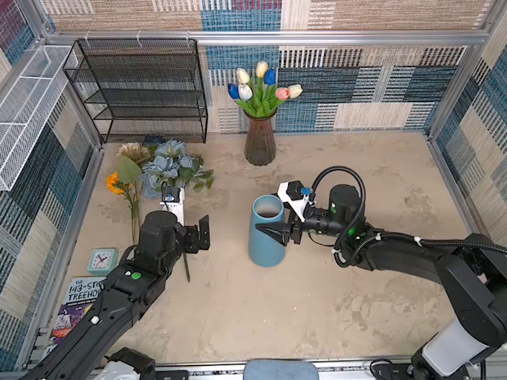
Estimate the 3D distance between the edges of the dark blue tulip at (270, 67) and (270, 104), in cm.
10.8
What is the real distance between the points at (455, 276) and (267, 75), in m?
0.67
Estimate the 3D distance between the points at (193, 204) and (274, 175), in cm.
27.1
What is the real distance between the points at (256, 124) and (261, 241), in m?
0.37
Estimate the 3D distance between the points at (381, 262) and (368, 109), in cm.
70.4
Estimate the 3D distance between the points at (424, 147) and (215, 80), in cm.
75.2
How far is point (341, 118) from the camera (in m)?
1.25
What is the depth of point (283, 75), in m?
1.11
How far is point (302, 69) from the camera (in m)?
1.09
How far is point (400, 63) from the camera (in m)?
1.08
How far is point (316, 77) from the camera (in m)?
1.12
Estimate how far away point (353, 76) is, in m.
1.12
